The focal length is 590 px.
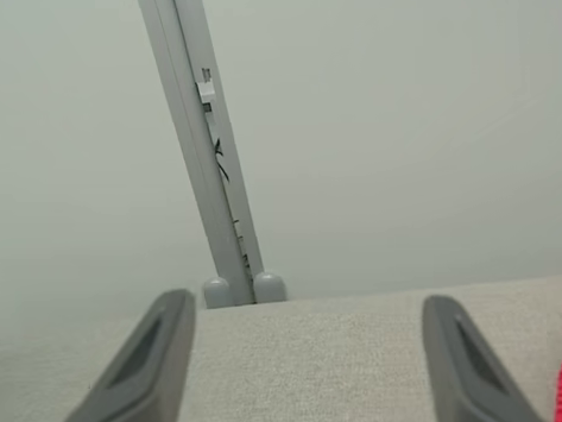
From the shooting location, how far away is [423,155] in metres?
0.684

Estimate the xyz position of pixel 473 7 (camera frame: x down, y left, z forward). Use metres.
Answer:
(-0.209, -0.199, 0.620)

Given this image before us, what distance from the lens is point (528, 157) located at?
26.04 inches

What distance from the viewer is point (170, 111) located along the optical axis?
2.366ft

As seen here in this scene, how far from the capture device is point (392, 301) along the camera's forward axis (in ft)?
1.412

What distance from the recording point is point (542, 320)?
0.355 meters

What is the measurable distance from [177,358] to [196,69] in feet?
2.106

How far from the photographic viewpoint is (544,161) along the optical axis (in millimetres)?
658

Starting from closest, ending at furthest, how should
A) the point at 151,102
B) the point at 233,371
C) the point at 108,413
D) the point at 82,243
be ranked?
the point at 108,413 → the point at 233,371 → the point at 151,102 → the point at 82,243

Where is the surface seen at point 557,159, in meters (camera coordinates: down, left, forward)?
(-0.058, -0.313, 0.655)

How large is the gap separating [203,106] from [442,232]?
327 millimetres

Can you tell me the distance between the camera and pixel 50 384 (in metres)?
0.396

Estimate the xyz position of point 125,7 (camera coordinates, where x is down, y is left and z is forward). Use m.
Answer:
(-0.223, 0.173, 0.687)

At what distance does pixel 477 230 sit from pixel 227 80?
13.61 inches

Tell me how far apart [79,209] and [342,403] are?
22.79 inches

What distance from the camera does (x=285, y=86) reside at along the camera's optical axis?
0.687 meters

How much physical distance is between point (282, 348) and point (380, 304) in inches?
3.54

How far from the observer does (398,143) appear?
26.96 inches

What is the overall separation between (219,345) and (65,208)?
47.1 cm

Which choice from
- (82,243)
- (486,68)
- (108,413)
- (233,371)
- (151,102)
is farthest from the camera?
(82,243)

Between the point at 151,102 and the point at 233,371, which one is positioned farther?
the point at 151,102

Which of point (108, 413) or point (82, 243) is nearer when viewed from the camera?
point (108, 413)
